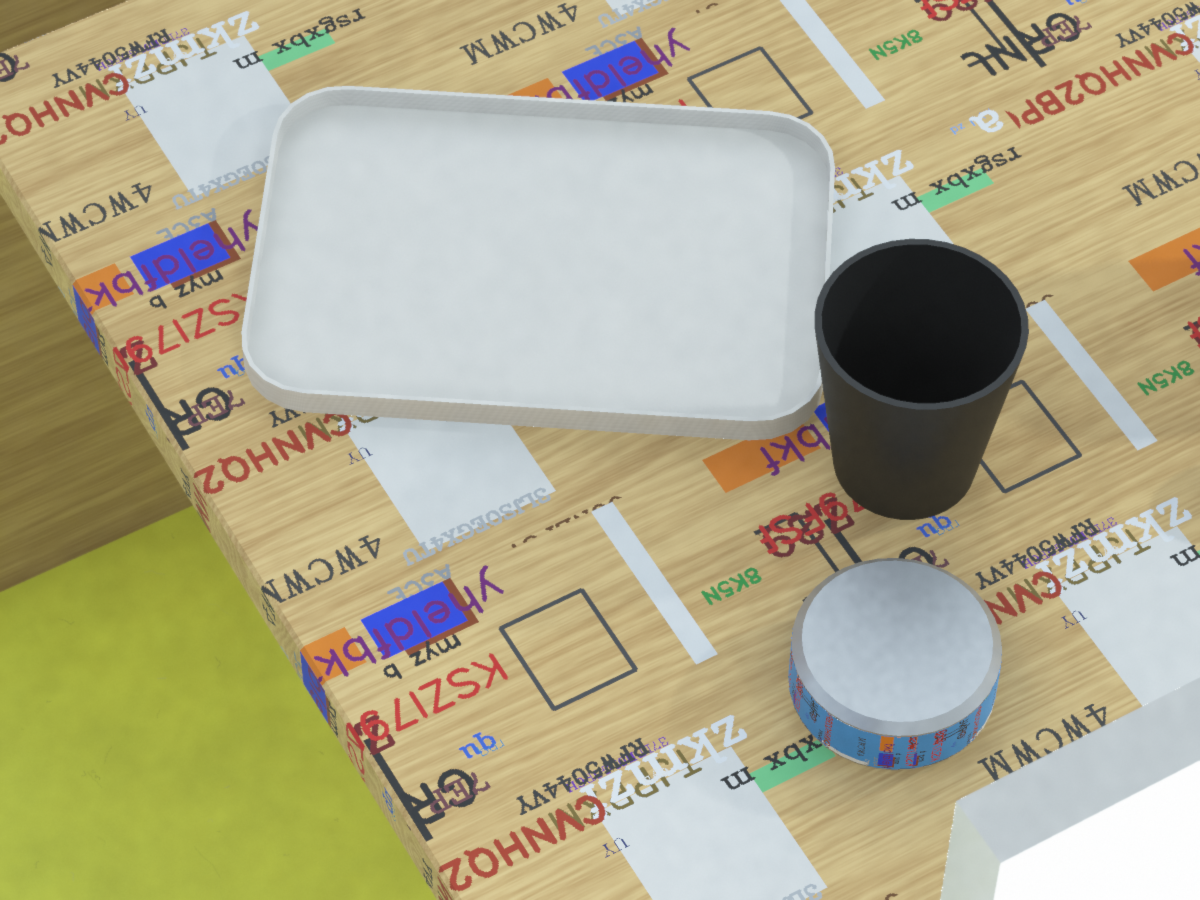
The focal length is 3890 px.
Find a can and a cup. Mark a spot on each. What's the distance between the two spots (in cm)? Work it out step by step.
Can: at (894, 663), depth ≈ 155.9 cm
Cup: at (915, 353), depth ≈ 164.9 cm
Difference in the image plane ≈ 12.8 cm
Depth difference = 164.9 - 155.9 = 9.0 cm
Straight-line distance = √(difference in the image plane² + depth difference²) = √(12.8² + 9.0²) = 15.6 cm
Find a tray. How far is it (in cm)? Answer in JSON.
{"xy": [541, 263], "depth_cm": 171.6}
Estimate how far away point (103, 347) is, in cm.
171.0
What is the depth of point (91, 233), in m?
1.728
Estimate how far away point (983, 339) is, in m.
1.621
